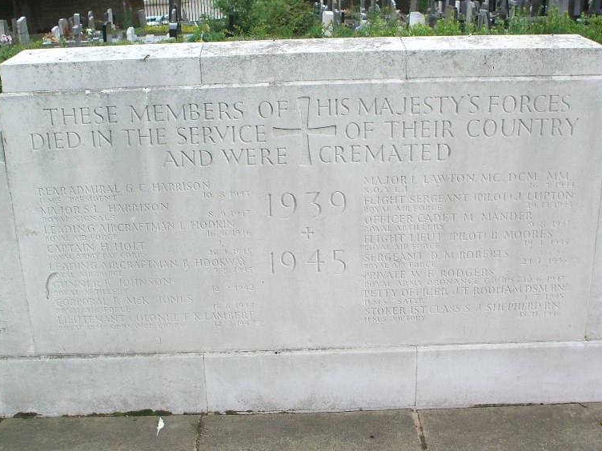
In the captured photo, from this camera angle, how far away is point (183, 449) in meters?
3.80

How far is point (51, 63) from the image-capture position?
11.6ft

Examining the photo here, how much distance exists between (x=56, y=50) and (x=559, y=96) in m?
2.80

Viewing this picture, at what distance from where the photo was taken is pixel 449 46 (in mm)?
3610

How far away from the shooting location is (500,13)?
866 inches

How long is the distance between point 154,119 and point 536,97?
81.0 inches

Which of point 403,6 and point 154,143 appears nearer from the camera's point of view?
point 154,143

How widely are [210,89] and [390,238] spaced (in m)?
1.31

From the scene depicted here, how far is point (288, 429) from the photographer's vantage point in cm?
398

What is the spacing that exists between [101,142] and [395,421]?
2352 mm

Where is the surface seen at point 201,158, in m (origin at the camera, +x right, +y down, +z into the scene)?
(-0.55, -0.37, 3.69)

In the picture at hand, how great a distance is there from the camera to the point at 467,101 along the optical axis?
3.62 metres

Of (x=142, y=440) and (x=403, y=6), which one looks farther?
(x=403, y=6)

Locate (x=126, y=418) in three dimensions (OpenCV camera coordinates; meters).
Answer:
(-1.07, 1.18, 4.09)

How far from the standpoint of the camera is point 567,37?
3.85m

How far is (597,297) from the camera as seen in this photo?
4037mm

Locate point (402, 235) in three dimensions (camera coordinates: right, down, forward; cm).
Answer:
(58, 6, 387)

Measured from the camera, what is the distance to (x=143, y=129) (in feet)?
11.9

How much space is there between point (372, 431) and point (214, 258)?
1.37 m

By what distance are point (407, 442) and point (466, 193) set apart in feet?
4.78

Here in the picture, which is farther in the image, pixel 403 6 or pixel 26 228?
pixel 403 6
